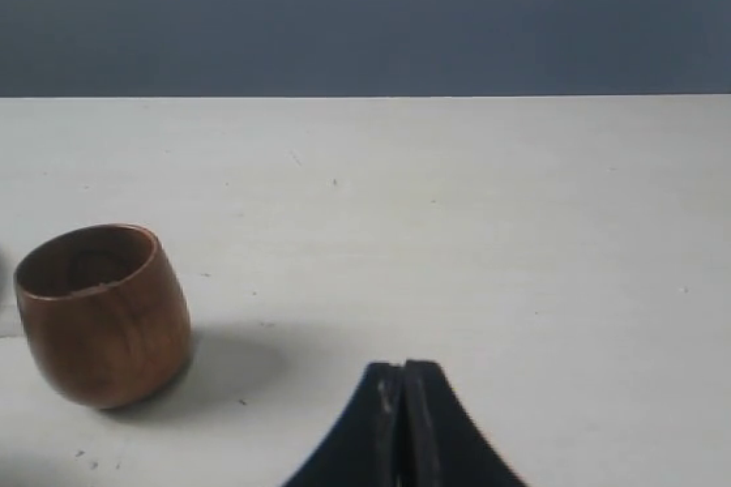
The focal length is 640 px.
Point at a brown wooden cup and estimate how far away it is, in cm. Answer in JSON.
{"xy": [103, 311], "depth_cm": 29.6}
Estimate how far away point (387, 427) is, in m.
0.091
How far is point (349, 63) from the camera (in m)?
0.872
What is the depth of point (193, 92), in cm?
89.9
